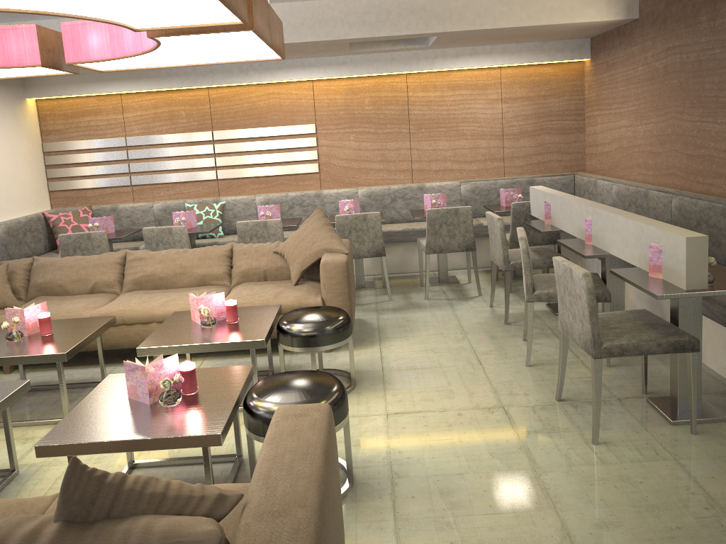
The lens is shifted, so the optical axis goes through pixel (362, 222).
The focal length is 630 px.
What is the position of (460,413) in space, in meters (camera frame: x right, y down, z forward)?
(0.49, 0.95, 3.12)

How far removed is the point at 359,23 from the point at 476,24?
0.95 meters

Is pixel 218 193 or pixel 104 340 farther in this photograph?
pixel 218 193

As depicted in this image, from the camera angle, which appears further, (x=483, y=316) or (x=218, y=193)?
(x=218, y=193)

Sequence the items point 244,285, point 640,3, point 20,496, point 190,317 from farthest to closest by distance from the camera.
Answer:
point 640,3 > point 244,285 > point 190,317 > point 20,496

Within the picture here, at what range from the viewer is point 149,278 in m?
4.47

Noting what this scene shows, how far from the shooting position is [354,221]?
16.8ft

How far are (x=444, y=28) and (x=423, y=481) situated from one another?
370 cm

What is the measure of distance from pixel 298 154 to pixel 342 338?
3.45m

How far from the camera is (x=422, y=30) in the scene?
512 cm

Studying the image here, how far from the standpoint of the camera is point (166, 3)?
85.3 inches

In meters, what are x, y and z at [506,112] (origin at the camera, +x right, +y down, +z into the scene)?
(1.48, -1.14, 6.48)

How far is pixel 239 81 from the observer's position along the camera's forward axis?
6247mm

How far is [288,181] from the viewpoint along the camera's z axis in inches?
259

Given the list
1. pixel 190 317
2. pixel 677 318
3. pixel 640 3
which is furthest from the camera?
pixel 640 3

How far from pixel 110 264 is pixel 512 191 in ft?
11.3

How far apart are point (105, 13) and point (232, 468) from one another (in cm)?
190

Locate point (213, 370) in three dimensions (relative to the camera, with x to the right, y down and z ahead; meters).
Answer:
(-0.67, 0.66, 2.80)

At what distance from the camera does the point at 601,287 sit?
11.7ft

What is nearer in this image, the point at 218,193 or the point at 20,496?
the point at 20,496

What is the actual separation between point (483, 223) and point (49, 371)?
3.91m

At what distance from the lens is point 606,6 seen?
509 cm

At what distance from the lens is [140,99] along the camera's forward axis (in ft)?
21.2
